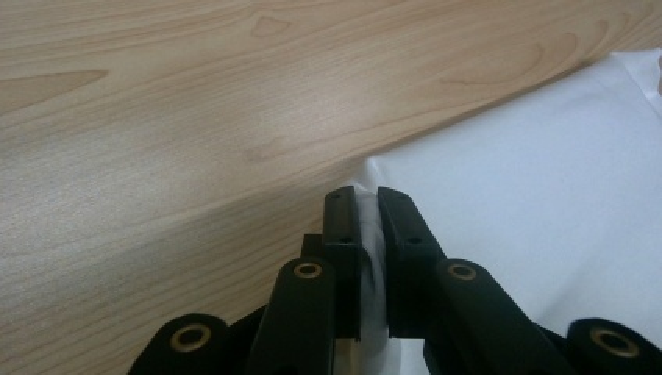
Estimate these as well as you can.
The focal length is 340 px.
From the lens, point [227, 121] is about 14.1cm away.
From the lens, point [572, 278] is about 16.9cm away.
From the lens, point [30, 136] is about 11.8cm away.
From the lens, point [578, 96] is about 21.7cm away.
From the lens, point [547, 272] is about 16.6cm away.
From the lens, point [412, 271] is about 7.3cm away.
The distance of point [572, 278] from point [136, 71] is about 22.3cm.
